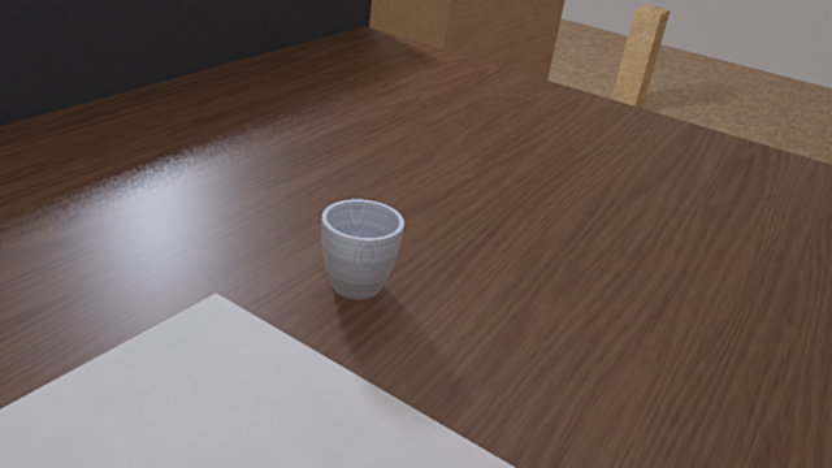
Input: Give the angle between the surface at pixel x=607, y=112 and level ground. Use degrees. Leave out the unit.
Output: 0
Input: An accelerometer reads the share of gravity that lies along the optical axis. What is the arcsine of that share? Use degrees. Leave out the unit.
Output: 30
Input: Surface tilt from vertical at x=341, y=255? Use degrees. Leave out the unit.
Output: 6
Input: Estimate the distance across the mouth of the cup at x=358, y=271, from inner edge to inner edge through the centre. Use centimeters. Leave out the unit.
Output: 5.1
